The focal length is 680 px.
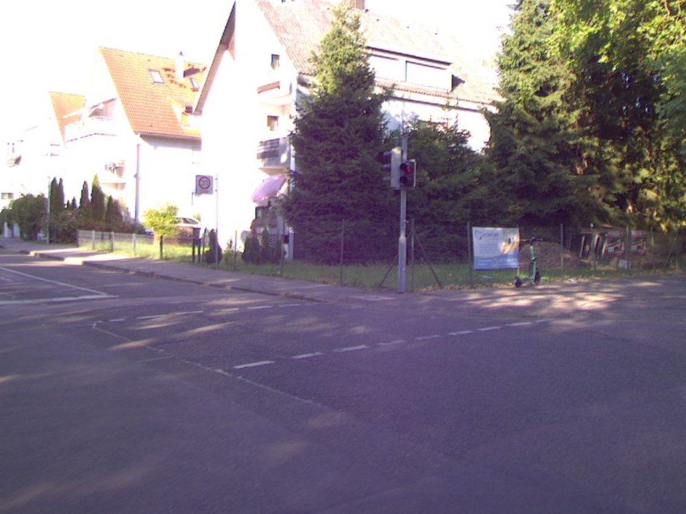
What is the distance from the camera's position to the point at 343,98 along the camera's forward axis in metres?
24.0

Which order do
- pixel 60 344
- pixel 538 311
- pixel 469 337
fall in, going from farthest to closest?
1. pixel 538 311
2. pixel 469 337
3. pixel 60 344

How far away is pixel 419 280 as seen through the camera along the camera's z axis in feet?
59.7

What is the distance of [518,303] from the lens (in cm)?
1293

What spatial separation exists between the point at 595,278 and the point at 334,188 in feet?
29.7

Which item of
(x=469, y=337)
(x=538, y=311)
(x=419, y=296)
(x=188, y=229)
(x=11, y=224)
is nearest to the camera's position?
(x=469, y=337)

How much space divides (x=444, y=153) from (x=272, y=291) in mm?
13580

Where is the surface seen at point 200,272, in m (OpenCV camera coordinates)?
(-4.10, 0.42, 19.35)

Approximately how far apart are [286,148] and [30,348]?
20655 mm

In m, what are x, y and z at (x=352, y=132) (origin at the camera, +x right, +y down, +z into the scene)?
(0.30, -4.17, 23.49)

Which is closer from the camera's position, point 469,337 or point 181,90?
point 469,337

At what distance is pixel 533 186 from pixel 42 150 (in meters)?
43.8

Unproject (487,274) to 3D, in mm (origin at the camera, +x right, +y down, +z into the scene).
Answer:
(4145, 480, 19900)

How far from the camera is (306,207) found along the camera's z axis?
2371 cm

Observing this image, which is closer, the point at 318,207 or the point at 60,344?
the point at 60,344

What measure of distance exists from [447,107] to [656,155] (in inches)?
459

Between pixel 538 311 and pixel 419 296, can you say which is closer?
pixel 538 311

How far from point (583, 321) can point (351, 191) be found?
14238 millimetres

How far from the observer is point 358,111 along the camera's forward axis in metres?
24.7

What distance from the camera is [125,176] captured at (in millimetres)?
42944

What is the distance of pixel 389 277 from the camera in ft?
61.7

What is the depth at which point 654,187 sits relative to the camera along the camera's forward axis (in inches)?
1429

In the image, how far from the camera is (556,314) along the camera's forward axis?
11732 mm
